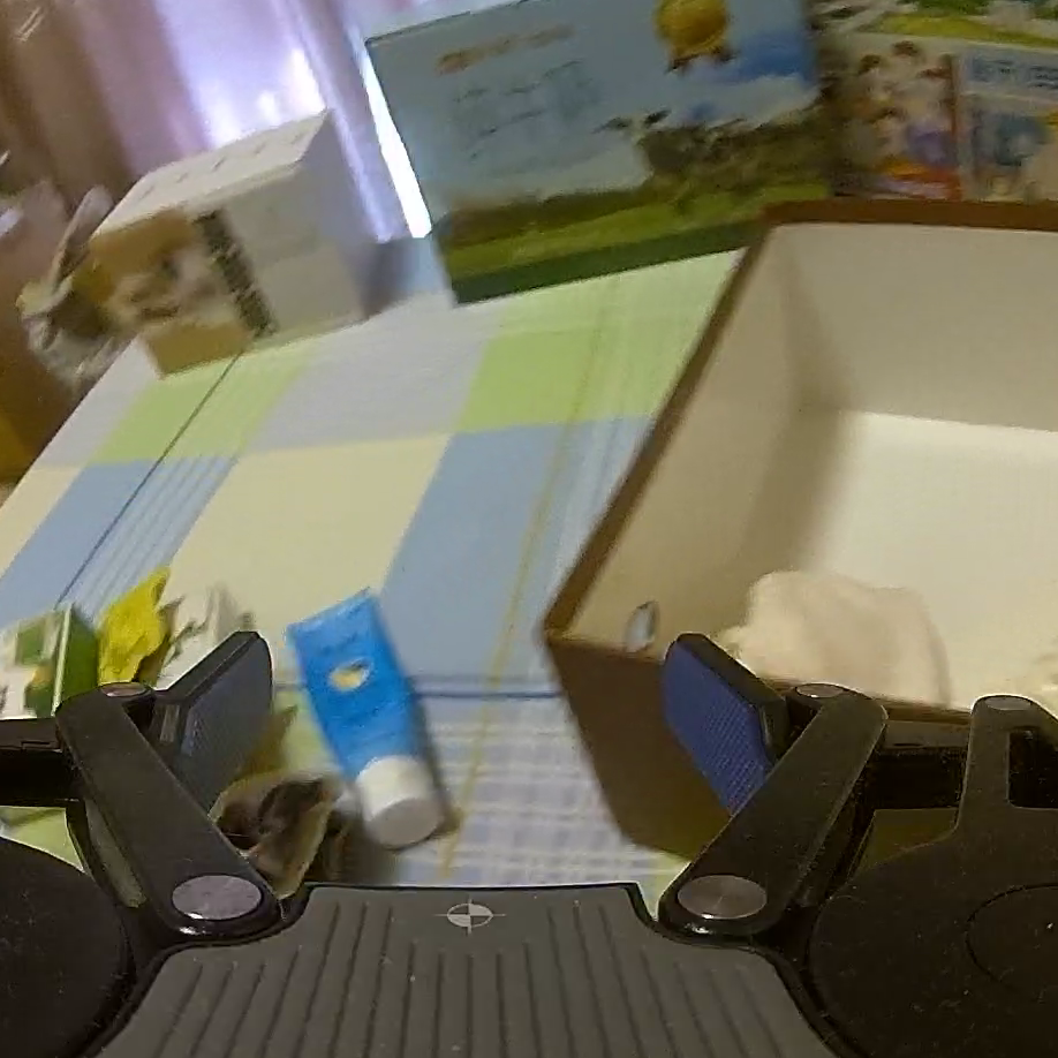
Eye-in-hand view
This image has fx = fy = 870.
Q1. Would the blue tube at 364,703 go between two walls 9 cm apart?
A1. Yes

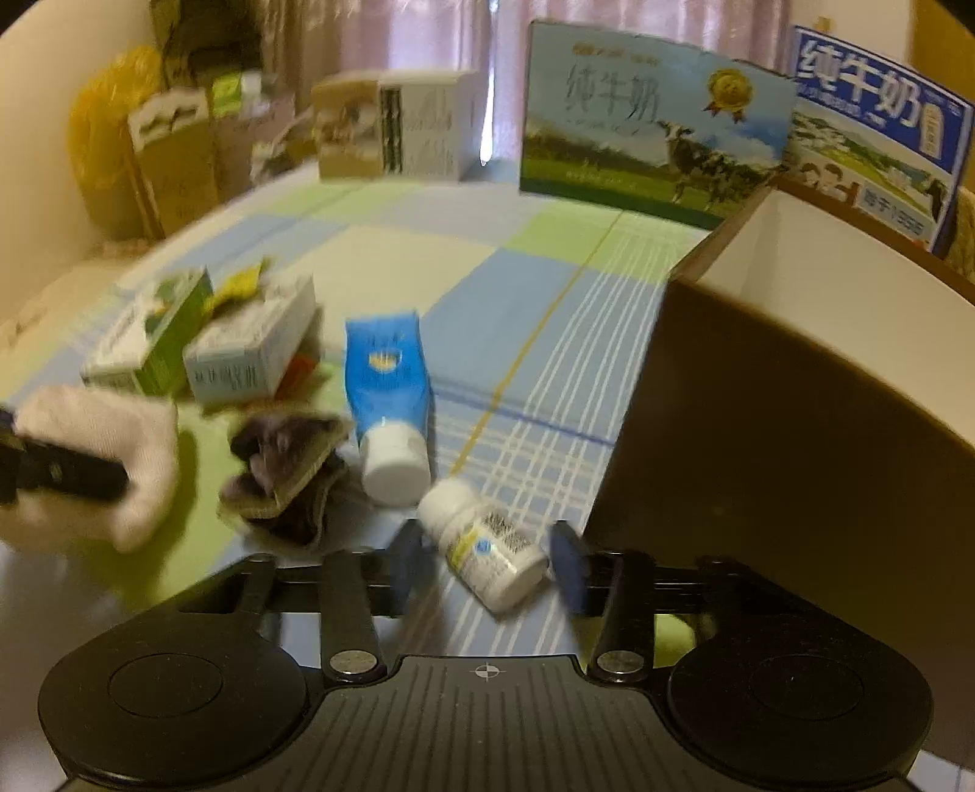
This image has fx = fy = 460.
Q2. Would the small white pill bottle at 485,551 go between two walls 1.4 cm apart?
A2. No

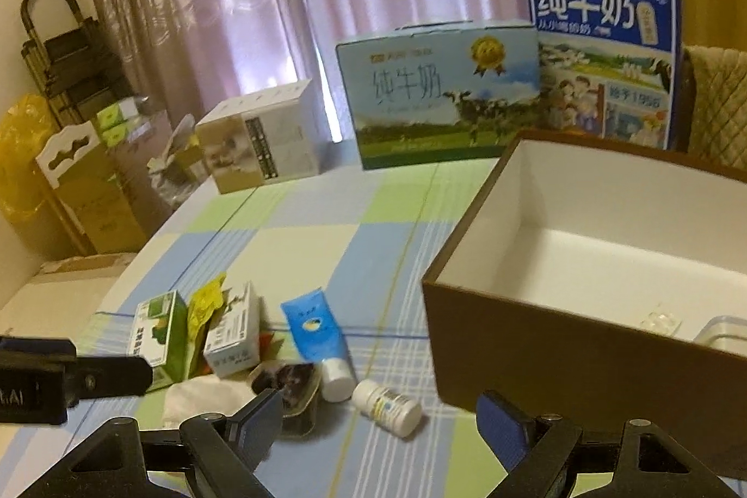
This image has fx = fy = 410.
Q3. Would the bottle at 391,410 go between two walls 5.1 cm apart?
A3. Yes

